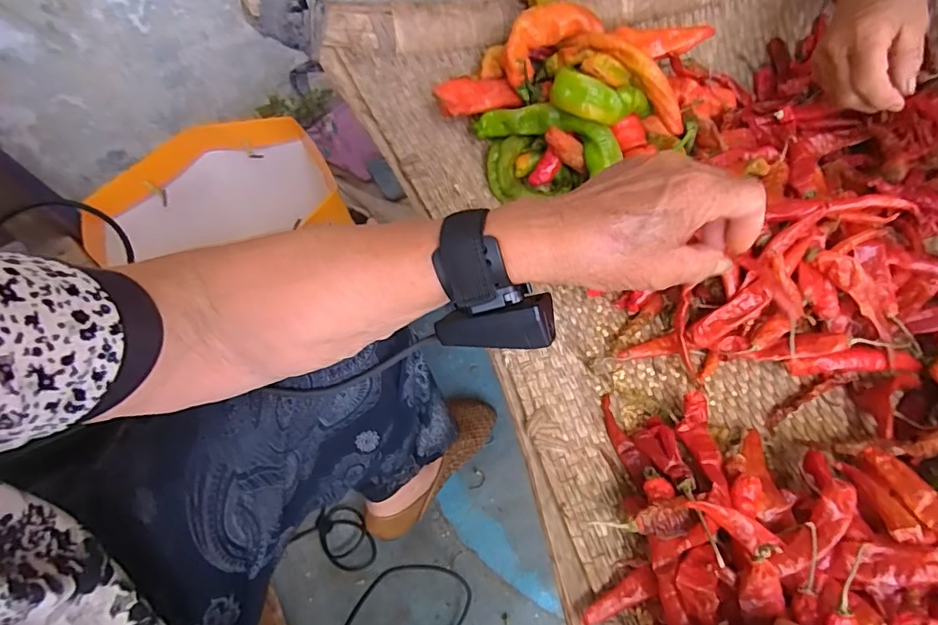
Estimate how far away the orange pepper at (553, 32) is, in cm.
41.4
